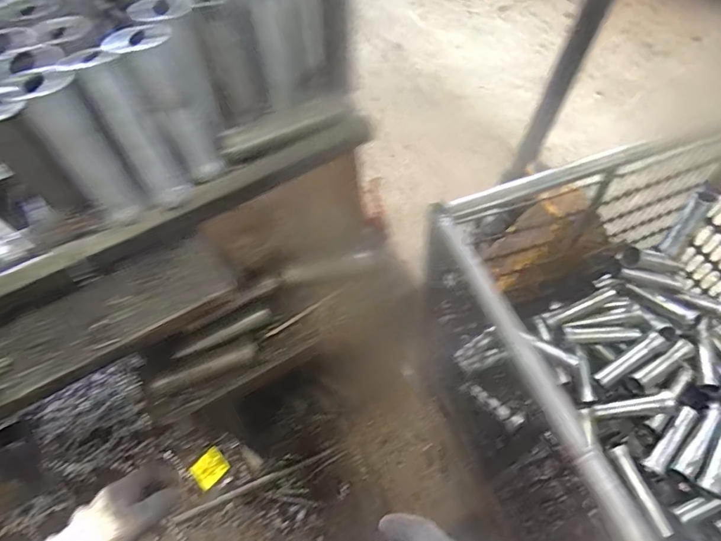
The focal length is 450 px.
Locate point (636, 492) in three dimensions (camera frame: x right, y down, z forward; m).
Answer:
(0.613, 0.492, 0.995)

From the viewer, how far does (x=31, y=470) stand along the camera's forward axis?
21.81 inches

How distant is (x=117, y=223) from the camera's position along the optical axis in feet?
1.838

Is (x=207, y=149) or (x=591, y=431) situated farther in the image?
(x=591, y=431)

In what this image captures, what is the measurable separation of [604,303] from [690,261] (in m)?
0.252

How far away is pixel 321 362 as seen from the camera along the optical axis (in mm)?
1204

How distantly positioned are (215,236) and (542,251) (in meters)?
0.714

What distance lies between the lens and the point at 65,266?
0.557 meters

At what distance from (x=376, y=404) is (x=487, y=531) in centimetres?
41.1

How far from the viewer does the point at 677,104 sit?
1889 millimetres

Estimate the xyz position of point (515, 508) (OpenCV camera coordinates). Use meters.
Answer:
(0.344, 0.527, 0.993)

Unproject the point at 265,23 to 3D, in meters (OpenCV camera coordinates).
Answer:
(-0.126, -0.327, 0.593)

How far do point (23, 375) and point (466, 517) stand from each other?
1.040m

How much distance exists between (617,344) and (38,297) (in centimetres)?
123.0

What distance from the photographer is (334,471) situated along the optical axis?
1.178 m

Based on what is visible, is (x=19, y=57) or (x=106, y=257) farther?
(x=106, y=257)

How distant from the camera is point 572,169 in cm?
84.0

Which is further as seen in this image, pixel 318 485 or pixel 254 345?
pixel 318 485

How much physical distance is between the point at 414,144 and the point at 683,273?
41.74 inches

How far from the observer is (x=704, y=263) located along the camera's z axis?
44.64 inches

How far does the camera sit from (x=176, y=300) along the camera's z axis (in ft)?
2.018

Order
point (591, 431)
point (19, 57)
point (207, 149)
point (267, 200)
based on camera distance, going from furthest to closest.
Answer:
point (591, 431)
point (267, 200)
point (207, 149)
point (19, 57)

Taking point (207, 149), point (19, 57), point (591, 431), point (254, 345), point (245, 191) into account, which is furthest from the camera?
point (591, 431)
